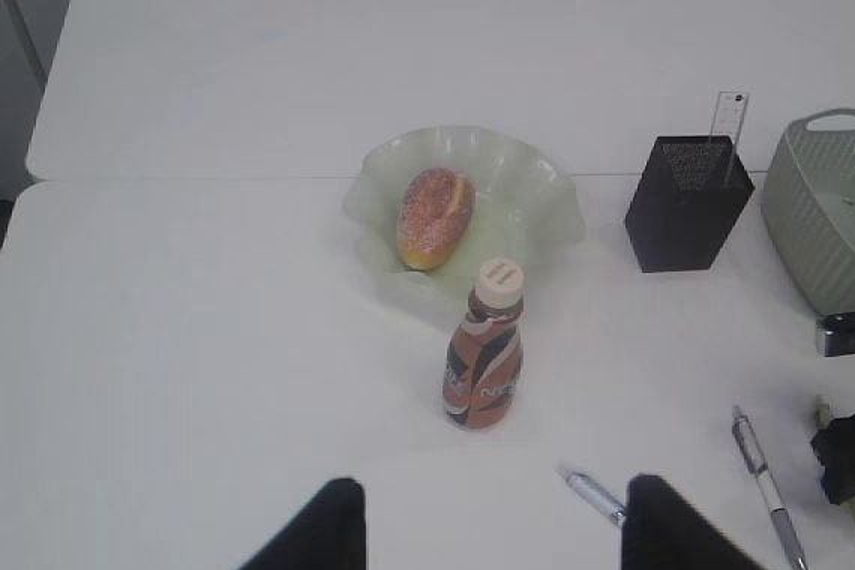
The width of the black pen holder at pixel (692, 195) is 3.6 in.
